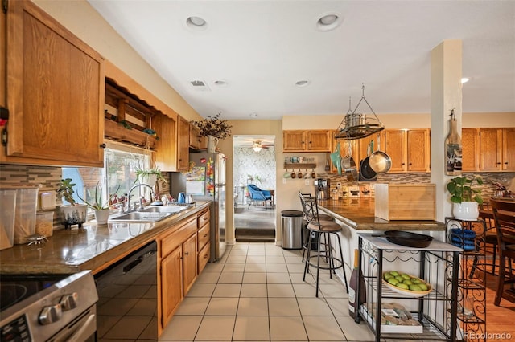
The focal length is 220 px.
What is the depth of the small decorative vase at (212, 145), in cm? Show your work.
Edge pixels: (213, 136), (209, 152)
Physical size ≈ 27.6 cm
Apparent size = √((213 - 209)² + (152 - 136)²) = 16 px
Distance = focal length × physical size / apparent size = 220 × 27.6 / 16 = 379.5 cm
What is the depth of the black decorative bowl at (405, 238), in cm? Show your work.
Edge pixels: (384, 234), (431, 242)
Physical size ≈ 35.8 cm
Apparent size = √((431 - 384)² + (242 - 234)²) = 48 px
Distance = focal length × physical size / apparent size = 220 × 35.8 / 48 = 164.1 cm
